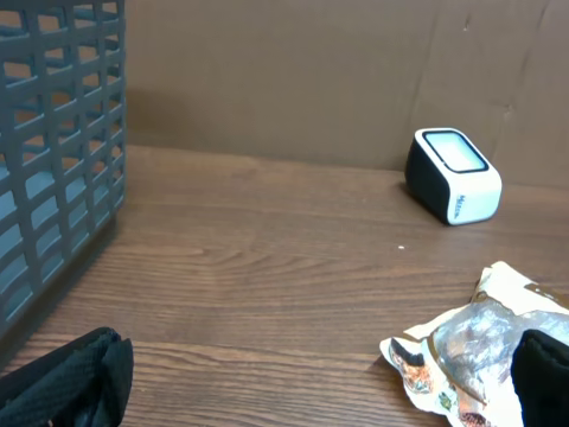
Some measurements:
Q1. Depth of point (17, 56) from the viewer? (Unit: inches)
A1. About 8.4 in.

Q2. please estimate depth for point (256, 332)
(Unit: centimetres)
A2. About 31.3 cm.

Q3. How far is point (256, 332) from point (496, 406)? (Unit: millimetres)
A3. About 178 mm.

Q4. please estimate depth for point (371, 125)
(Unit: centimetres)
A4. About 58.9 cm.

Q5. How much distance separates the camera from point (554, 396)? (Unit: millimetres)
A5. About 75 mm.

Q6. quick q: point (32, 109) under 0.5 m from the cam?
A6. Yep.

